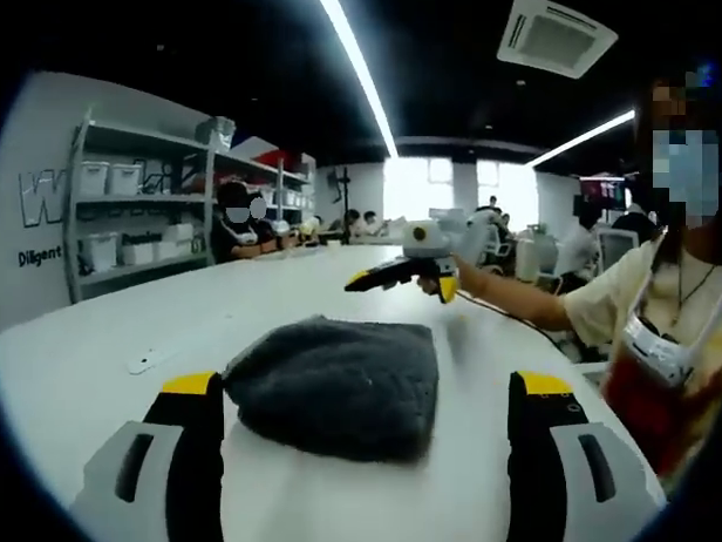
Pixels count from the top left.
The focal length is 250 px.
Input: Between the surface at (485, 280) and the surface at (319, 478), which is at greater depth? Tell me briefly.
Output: Probably the surface at (485, 280).
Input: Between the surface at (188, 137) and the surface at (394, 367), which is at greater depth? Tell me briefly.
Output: Probably the surface at (188, 137).
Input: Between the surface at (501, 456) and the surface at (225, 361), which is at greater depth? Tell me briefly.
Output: Probably the surface at (225, 361).
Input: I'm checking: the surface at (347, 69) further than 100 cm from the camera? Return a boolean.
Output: True
